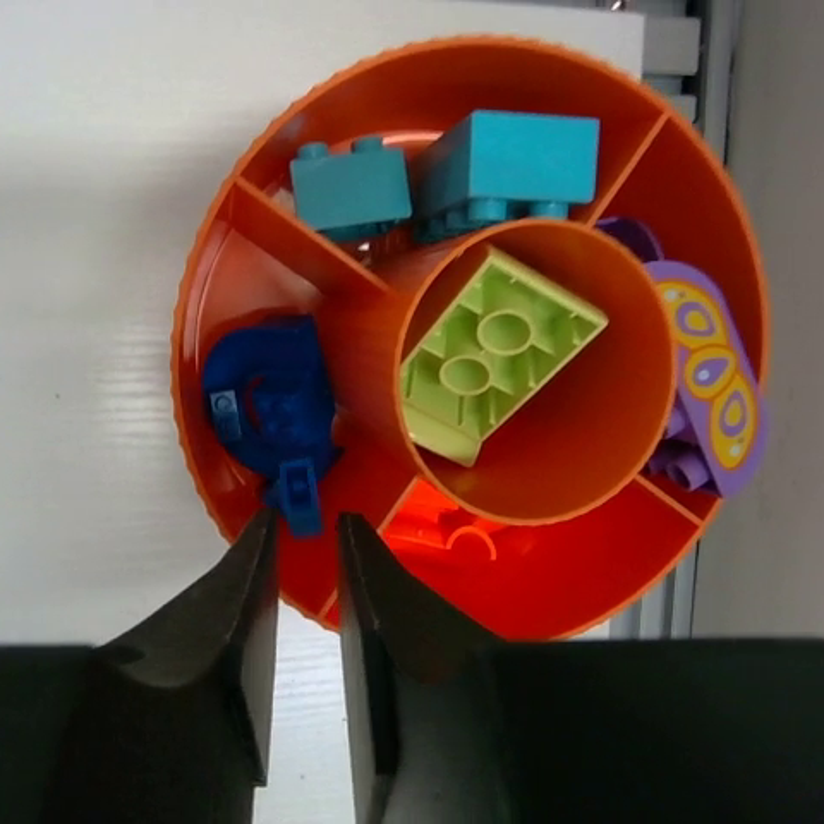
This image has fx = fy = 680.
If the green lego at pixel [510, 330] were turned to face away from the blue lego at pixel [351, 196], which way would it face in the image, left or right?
right
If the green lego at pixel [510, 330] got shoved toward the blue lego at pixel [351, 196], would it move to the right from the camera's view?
no
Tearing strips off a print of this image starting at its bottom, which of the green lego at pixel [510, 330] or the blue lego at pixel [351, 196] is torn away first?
the green lego
